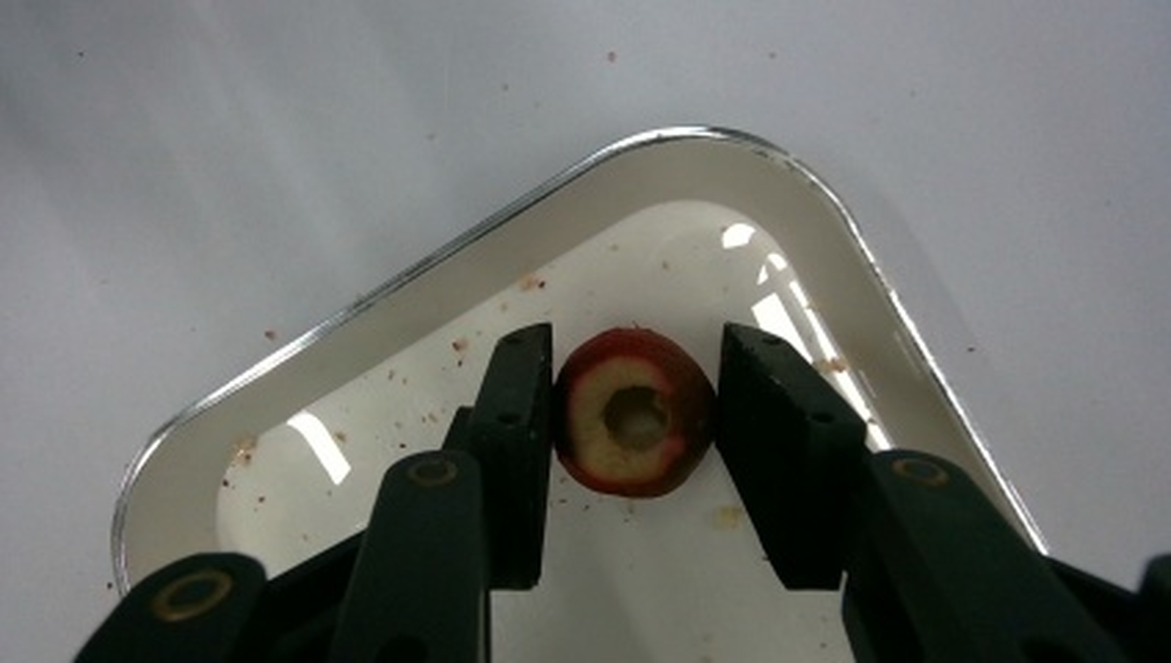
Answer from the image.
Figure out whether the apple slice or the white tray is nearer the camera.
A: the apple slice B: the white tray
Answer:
A
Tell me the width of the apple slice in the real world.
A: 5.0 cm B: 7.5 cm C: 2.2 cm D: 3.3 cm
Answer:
C
